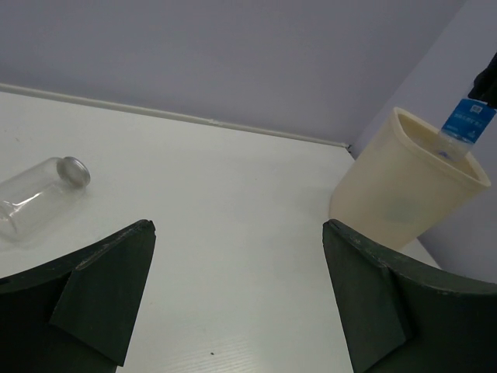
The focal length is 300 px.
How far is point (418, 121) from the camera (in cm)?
68.4
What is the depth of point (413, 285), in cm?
6.9
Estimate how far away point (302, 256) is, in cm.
60.3
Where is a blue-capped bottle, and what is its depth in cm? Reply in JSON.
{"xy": [474, 113], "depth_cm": 50.7}
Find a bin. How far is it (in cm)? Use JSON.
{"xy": [401, 186], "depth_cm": 58.0}
